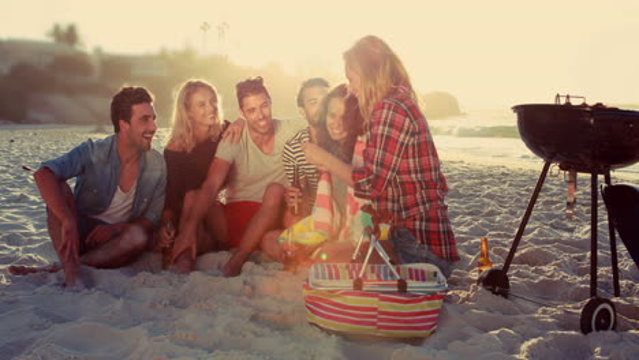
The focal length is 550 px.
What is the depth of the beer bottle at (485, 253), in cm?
385.7
